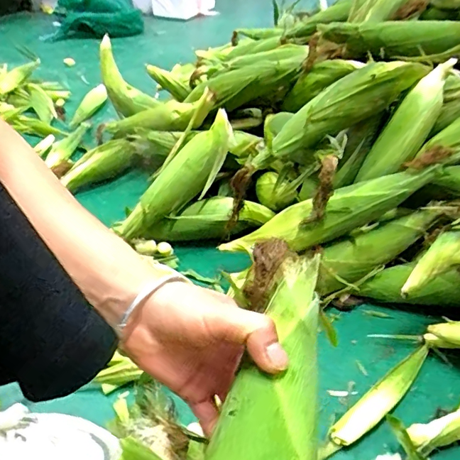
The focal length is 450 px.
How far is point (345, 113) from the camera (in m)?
0.595
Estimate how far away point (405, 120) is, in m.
0.619
